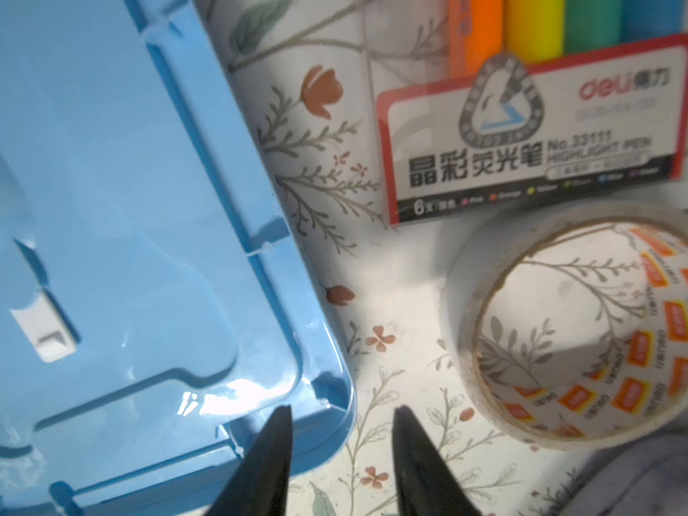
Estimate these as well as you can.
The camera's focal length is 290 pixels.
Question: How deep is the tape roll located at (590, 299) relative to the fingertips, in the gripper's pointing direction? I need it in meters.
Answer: 0.038 m more.

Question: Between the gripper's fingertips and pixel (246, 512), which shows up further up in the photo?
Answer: In the photo, the gripper's fingertips appear further up.

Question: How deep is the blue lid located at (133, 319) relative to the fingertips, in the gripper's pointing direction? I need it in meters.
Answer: 0.042 m more.

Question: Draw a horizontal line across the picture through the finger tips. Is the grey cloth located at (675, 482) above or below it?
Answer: The grey cloth located at (675, 482) appears below the finger tips in the picture.

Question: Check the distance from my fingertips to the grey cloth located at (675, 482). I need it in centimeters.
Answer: My estimate: 13.3 cm.

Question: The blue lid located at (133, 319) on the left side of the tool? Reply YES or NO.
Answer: YES.

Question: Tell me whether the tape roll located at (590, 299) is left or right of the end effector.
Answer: Hmm, right.

